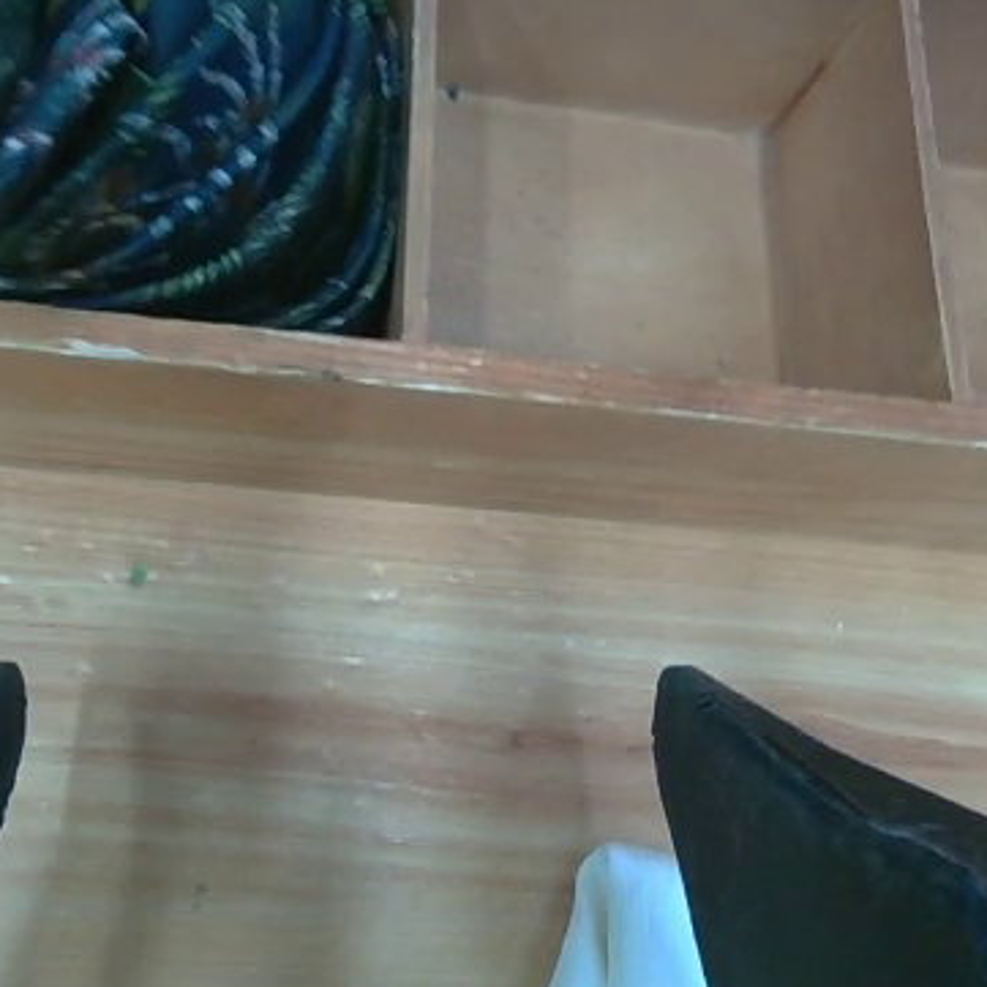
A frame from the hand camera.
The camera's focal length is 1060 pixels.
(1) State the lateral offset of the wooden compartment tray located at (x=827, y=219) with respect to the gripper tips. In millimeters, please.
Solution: Approximately 90 mm to the right.
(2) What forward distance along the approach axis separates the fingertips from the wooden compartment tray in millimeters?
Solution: 95 mm from the fingertips.
